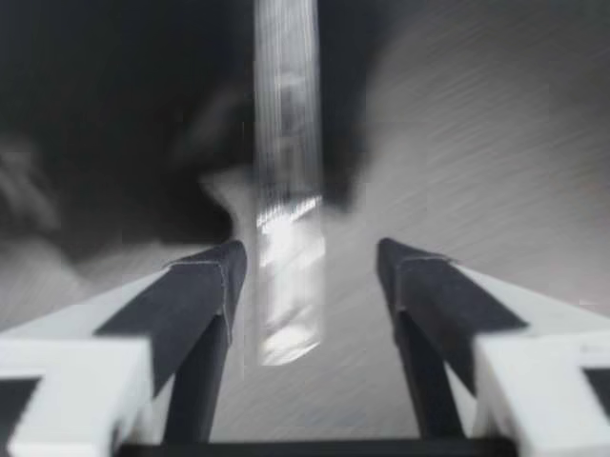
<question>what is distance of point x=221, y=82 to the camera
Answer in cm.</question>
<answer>Somewhere near 14.9 centimeters.</answer>
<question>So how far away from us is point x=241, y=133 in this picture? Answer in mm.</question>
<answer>Roughly 155 millimeters from the viewpoint.</answer>
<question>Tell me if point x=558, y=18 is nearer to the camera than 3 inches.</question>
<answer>no</answer>
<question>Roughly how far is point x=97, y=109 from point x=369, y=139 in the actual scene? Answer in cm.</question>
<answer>Looks like 6.8 centimeters.</answer>
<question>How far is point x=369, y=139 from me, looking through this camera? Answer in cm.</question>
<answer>It's roughly 16.2 centimeters from the lens.</answer>
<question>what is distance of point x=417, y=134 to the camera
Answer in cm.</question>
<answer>Point x=417, y=134 sits about 16.5 centimeters away.</answer>
